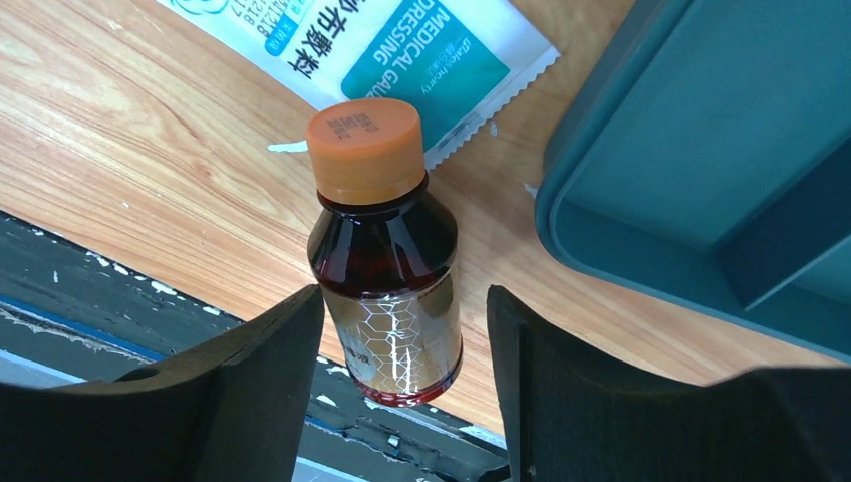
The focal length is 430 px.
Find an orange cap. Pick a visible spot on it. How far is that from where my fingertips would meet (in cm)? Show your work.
Where the fingertips would meet: pixel (404, 295), depth ≈ 14.9 cm
Orange cap: pixel (364, 133), depth ≈ 10.1 cm
Forward = object depth - fingertip depth = 10.1 - 14.9 = -4.8 cm
Right of the fingertips ≈ -0.7 cm
Down from the fingertips ≈ -4.4 cm
Distance = √(forward² + right² + down²) = √((-4.8)² + (-0.7)² + (-4.4)²) = 6.5 cm
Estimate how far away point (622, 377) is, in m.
0.070
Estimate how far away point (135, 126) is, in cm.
13.9
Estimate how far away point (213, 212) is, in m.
0.161
